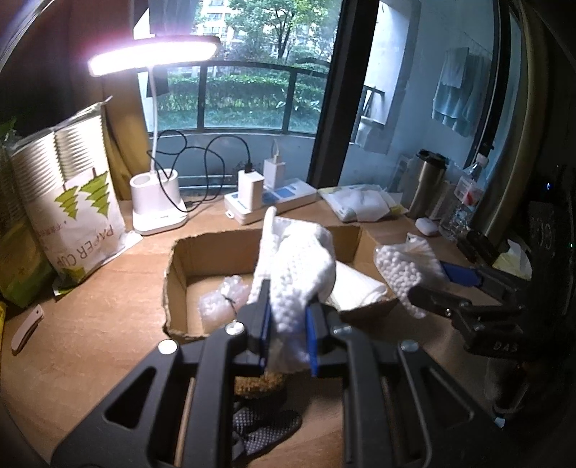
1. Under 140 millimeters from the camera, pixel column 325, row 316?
yes
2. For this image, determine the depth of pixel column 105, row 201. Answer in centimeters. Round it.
Roughly 22 centimeters from the viewpoint.
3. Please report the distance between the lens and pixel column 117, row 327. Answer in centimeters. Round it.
The camera is 19 centimeters from pixel column 117, row 327.
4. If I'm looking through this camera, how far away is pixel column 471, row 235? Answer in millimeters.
That's 436 millimeters.
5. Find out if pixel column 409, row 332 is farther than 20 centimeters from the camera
yes
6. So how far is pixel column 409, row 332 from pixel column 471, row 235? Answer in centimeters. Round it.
Somewhere around 40 centimeters.
